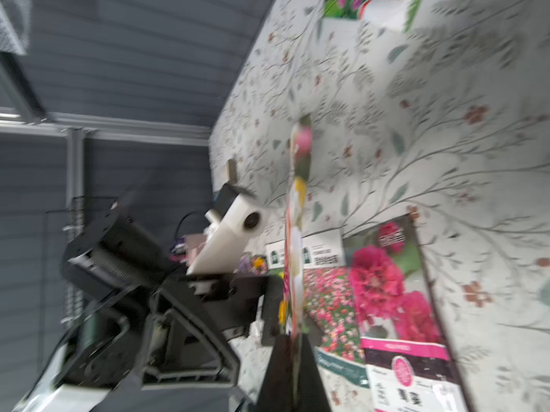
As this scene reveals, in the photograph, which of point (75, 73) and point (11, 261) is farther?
point (11, 261)

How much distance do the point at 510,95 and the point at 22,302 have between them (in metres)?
0.964

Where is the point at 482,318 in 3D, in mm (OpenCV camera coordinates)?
(155, 78, 184)

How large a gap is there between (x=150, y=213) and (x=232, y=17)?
0.576 metres

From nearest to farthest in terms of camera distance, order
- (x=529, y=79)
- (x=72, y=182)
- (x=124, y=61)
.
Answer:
(x=529, y=79) < (x=124, y=61) < (x=72, y=182)

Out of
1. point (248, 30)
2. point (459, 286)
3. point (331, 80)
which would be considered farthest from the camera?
point (248, 30)

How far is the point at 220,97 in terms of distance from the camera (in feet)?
2.573

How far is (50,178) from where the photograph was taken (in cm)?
75.3

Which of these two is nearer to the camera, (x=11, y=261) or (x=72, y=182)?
(x=11, y=261)

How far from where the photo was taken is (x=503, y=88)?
0.539 feet

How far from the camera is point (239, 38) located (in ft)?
1.895

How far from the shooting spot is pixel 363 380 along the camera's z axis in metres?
0.301

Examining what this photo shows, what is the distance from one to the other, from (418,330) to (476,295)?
6.3 centimetres

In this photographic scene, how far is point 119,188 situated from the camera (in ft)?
2.715

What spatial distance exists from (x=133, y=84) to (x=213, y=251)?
62.3 cm

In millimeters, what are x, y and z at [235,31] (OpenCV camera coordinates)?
(-81, -349, 559)

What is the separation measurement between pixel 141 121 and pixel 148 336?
31.82 inches

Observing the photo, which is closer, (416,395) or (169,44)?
(416,395)

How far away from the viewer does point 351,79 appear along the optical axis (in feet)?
0.971

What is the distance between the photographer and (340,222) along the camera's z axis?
32.5cm

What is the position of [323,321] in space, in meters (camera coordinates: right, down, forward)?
(0.069, 0.150, 0.363)

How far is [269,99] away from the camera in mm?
490

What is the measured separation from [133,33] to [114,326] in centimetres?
52.7
